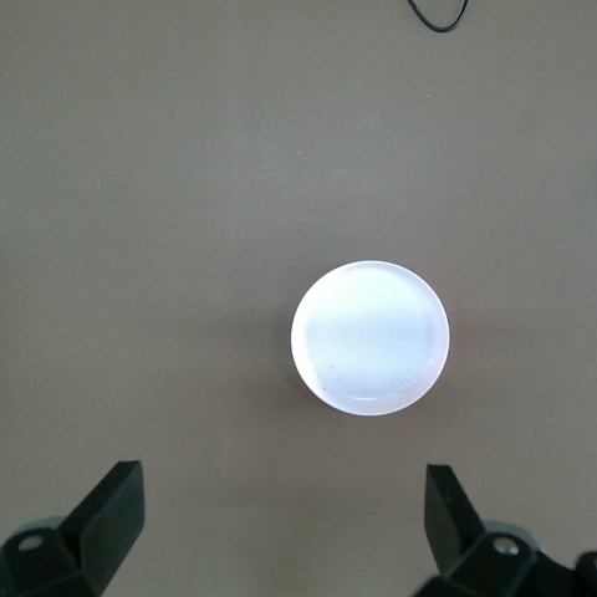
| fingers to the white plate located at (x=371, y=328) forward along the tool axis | 41.3cm |
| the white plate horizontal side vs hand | right |
